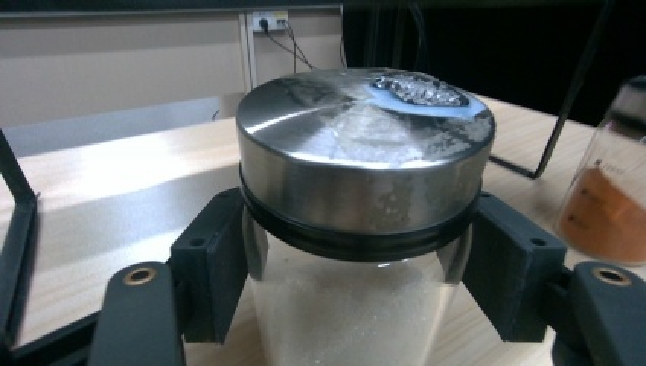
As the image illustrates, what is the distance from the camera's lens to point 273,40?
1562 millimetres

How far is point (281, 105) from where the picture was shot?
0.074m

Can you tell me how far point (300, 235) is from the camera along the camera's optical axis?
0.211ft

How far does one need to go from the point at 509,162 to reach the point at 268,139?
15.29 inches

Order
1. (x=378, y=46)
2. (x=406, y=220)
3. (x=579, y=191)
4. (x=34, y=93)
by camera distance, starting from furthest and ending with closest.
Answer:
(x=378, y=46), (x=34, y=93), (x=579, y=191), (x=406, y=220)

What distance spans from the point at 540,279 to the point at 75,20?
4.856ft

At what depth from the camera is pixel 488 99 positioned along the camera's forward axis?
2.093ft

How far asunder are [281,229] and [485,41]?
1.216m

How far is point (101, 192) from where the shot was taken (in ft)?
1.053

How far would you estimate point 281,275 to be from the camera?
0.074m

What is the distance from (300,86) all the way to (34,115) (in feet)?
4.970

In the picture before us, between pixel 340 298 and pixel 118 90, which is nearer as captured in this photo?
pixel 340 298

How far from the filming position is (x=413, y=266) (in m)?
0.067

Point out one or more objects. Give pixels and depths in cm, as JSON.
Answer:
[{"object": "white-powder jar", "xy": [358, 229], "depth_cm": 6.0}]

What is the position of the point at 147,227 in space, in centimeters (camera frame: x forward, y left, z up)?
(27.7, 14.8, -3.7)

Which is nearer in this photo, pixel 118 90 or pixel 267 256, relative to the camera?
pixel 267 256

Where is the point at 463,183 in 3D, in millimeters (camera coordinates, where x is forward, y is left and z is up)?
(63, -27, 0)

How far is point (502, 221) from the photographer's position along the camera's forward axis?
0.080 metres
